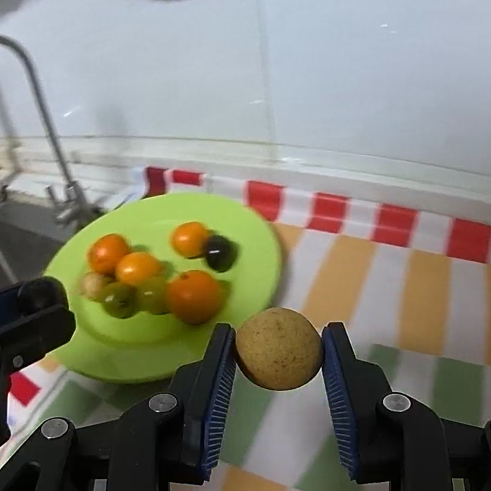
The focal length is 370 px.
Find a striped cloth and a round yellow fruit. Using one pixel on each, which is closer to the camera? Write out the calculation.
Striped cloth: pixel (403, 288), depth ≈ 28.5 cm
Round yellow fruit: pixel (277, 345), depth ≈ 10.1 cm
Depths: 10.1 < 28.5
Closer to the camera: round yellow fruit
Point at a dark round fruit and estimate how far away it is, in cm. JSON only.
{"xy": [218, 251], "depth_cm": 29.6}
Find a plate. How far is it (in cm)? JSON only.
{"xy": [142, 347], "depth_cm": 24.5}
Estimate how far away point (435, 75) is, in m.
0.264
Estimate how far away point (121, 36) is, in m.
0.338
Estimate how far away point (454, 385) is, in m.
0.212
